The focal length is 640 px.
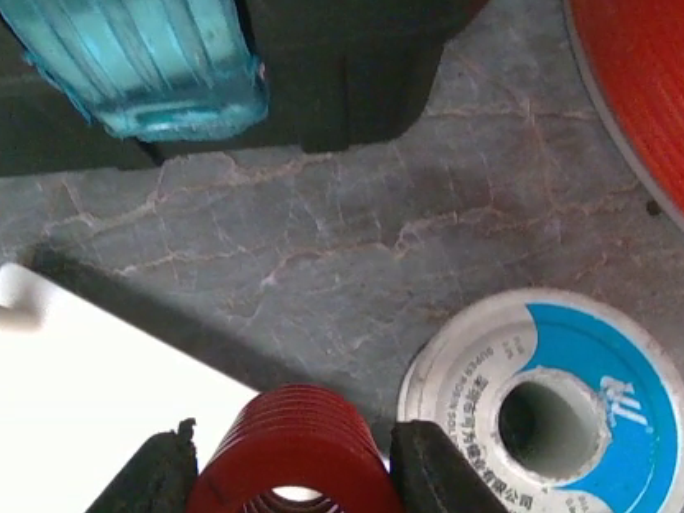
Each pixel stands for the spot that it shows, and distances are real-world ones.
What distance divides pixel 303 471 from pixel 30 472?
0.161 meters

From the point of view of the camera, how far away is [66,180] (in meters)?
0.236

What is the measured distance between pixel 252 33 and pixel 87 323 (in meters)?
0.123

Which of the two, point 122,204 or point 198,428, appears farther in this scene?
point 122,204

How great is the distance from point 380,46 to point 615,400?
97mm

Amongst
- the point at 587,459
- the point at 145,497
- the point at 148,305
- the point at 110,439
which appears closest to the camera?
the point at 145,497

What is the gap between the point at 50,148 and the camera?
20.1 centimetres

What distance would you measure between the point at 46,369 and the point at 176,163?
0.285 ft

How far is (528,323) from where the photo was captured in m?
0.159

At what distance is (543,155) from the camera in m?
0.232

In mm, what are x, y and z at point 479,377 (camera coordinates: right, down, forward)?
(32, 29, 157)

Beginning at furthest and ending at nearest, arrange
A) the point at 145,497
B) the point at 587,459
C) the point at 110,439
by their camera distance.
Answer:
the point at 110,439
the point at 587,459
the point at 145,497

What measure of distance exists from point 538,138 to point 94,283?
0.552ft

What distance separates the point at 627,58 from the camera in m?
0.208

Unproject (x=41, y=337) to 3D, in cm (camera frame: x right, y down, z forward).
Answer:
(-10.1, 2.8, 20.7)

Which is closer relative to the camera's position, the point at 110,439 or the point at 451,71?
the point at 110,439

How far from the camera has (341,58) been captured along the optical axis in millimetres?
152

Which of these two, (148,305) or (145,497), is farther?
(148,305)

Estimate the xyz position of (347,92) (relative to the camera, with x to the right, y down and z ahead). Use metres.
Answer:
(0.001, -0.046, 0.178)

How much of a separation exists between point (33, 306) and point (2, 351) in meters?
0.018

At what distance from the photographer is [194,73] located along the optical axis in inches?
5.48

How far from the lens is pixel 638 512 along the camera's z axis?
15.0cm

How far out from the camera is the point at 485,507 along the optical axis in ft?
0.220
